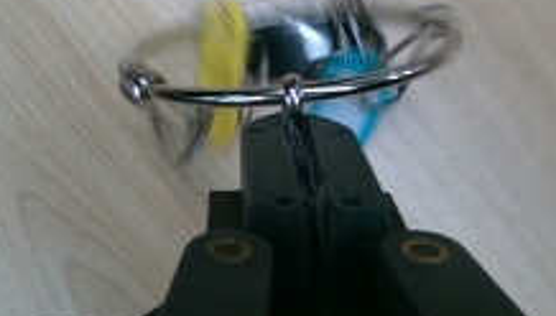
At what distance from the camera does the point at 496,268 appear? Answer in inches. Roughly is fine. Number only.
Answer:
8
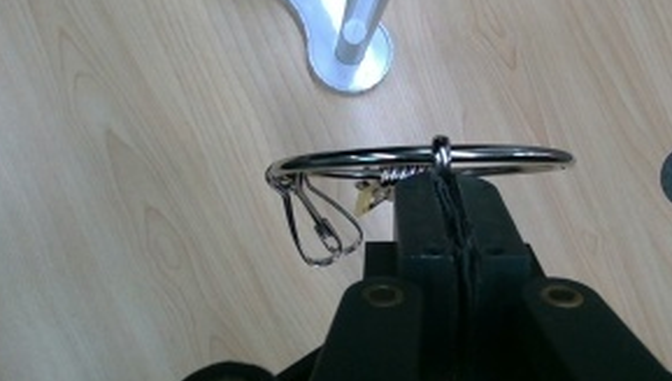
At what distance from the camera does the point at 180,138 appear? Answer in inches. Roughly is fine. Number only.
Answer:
14
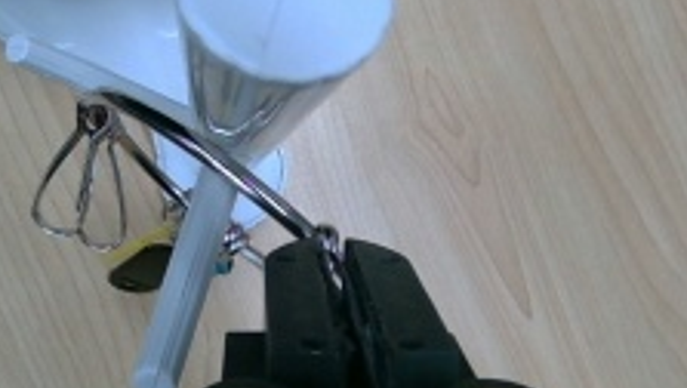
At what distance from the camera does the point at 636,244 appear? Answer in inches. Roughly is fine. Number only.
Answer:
14
